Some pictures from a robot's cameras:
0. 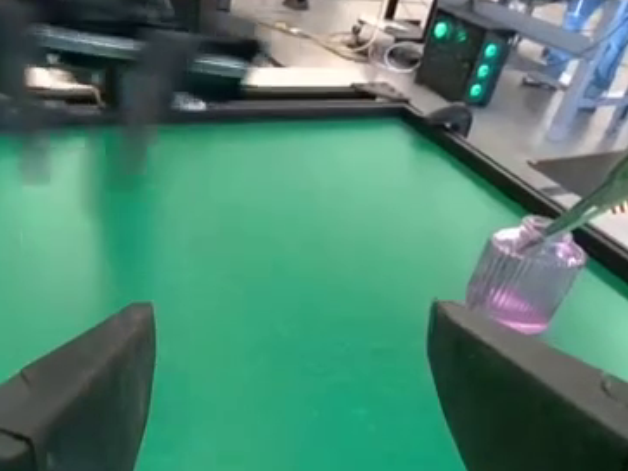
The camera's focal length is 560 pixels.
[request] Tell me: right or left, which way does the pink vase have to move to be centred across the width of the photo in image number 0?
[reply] left
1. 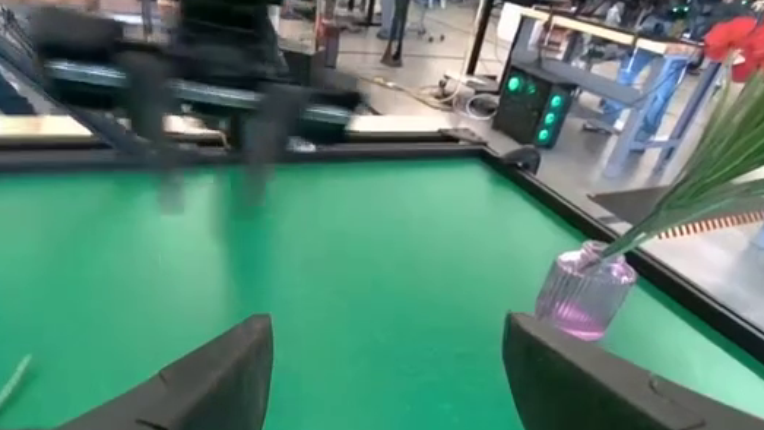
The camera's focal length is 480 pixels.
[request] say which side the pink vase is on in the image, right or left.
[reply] right
